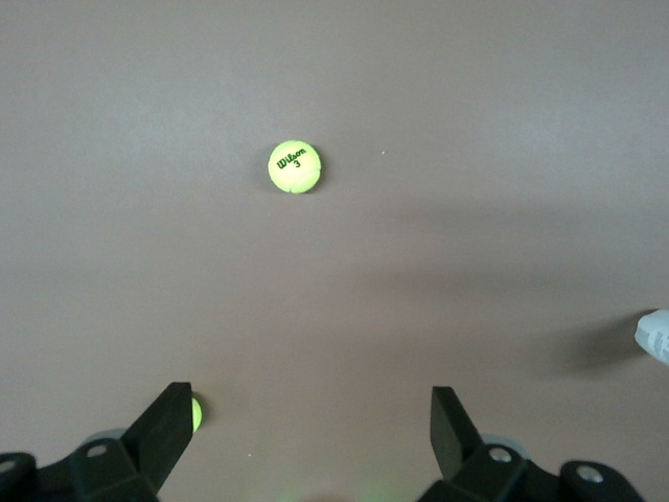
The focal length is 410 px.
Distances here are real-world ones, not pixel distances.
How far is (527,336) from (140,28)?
0.71 m

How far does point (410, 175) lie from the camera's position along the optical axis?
0.57 metres

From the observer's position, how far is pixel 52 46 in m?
0.54

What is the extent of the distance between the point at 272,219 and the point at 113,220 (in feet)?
0.76

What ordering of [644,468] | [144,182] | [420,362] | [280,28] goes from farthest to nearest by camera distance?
[644,468], [420,362], [144,182], [280,28]

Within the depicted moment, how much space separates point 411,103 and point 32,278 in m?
0.61

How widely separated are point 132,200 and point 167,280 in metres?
0.13

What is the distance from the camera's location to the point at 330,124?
1.829 ft

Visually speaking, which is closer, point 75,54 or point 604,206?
point 75,54

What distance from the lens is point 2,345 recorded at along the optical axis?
0.63 metres

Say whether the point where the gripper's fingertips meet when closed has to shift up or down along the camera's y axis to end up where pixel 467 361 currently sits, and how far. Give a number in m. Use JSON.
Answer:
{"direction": "down", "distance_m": 0.104}

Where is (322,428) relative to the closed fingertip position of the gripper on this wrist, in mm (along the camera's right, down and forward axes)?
(-15, 220, 496)

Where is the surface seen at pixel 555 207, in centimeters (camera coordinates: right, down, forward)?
(31.5, -6.9, 58.3)

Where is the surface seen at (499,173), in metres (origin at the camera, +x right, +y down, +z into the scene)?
(0.228, -0.117, 0.572)

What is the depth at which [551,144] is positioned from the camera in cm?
56.4

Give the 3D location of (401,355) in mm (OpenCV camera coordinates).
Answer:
(100, 155, 631)

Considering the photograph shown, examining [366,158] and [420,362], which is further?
[420,362]

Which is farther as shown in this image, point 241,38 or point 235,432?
point 235,432

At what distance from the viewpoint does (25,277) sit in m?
0.61

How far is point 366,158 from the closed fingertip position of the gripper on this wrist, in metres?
0.45

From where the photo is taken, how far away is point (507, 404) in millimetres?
650

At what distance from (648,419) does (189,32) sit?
35.88 inches

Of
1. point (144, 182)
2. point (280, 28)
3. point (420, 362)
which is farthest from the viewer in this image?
point (420, 362)

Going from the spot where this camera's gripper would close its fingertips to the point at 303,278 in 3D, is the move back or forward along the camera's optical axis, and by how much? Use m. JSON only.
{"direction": "forward", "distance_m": 0.441}

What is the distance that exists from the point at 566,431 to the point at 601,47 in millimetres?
582

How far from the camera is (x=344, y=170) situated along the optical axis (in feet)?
1.87

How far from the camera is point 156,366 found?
2.090 feet
